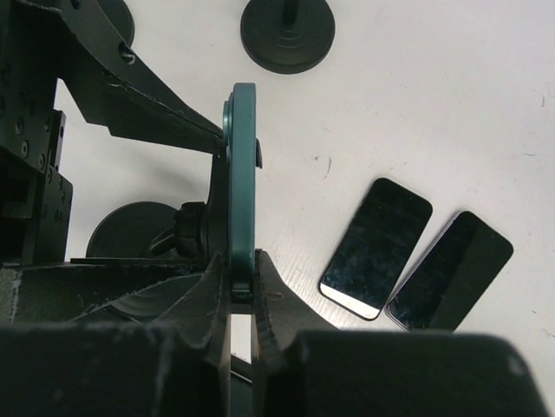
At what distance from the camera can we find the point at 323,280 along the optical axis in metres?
0.41

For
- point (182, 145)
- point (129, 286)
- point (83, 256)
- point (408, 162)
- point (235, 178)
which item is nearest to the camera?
point (235, 178)

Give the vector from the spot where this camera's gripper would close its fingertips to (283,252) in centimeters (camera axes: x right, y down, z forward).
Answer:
(1.9, 2.9, 26.4)

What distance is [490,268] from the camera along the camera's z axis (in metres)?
0.42

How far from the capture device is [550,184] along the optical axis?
0.45 meters

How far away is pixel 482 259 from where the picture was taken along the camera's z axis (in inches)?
16.58

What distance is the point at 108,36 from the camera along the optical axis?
0.13 m

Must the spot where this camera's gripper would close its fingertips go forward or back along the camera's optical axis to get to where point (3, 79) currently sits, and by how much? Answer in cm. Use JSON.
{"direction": "back", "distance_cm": 4.9}

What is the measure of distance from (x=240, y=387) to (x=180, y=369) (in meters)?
0.07

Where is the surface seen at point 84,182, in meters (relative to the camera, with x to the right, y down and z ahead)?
(-0.222, -0.030, 0.412)

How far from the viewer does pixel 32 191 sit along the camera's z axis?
12.8 centimetres

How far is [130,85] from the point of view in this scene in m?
0.14

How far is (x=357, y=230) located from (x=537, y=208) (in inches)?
8.09

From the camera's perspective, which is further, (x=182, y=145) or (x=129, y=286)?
(x=182, y=145)

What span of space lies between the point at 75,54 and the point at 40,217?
60 mm

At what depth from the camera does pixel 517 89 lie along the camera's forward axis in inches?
18.27

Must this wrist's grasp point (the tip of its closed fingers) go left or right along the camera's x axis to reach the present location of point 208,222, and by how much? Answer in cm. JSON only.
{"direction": "left", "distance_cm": 1.9}

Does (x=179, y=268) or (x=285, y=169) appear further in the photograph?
(x=285, y=169)

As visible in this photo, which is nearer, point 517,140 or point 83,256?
point 83,256

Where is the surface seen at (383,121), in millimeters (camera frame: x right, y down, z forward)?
(122, -101, 447)

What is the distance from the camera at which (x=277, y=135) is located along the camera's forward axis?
1.431ft

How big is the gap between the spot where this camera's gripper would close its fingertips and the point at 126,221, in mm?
270

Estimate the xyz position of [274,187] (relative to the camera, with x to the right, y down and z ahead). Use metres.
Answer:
(-0.005, -0.024, 0.425)

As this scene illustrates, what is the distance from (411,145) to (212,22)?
0.28 m

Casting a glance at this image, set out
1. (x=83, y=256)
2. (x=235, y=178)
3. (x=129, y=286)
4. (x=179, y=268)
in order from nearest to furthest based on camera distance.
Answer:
(x=235, y=178) < (x=129, y=286) < (x=179, y=268) < (x=83, y=256)

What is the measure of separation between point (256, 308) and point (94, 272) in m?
0.07

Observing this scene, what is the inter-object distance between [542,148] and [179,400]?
52.9 centimetres
